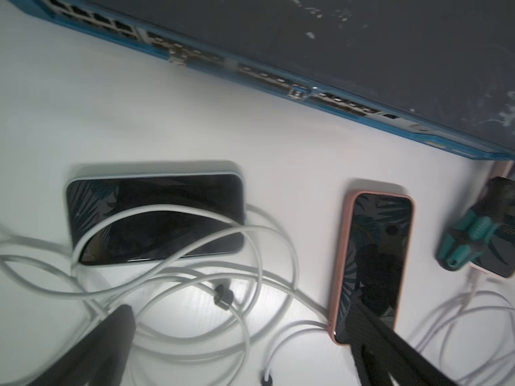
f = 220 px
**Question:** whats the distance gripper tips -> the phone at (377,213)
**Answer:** Distance is 0.191 metres.

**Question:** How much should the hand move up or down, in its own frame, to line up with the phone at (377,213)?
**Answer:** Move 0.035 metres down.

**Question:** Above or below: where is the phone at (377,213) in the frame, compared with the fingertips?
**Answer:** In the frame, the phone at (377,213) is above the fingertips.

